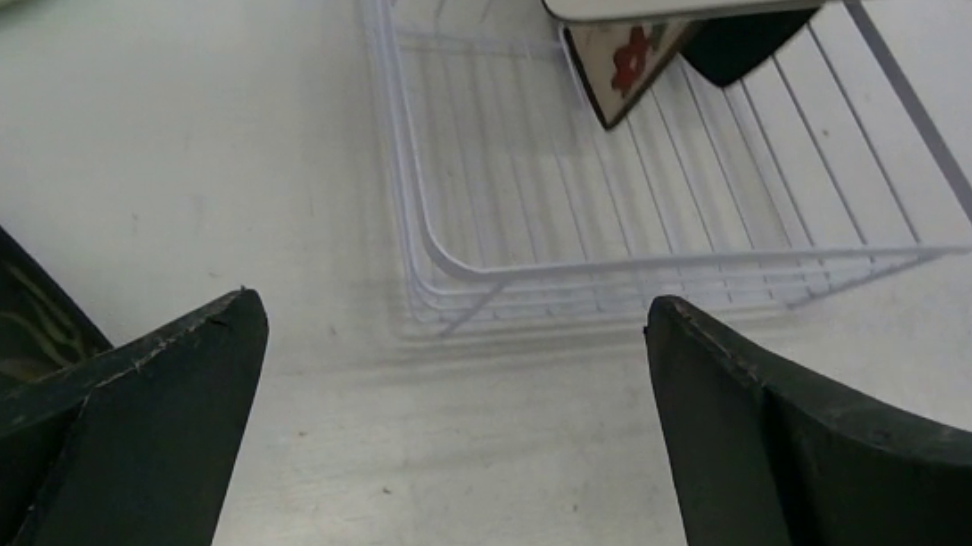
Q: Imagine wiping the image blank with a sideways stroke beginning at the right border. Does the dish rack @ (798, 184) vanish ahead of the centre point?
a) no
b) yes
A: b
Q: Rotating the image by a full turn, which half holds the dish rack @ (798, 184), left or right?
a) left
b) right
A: b
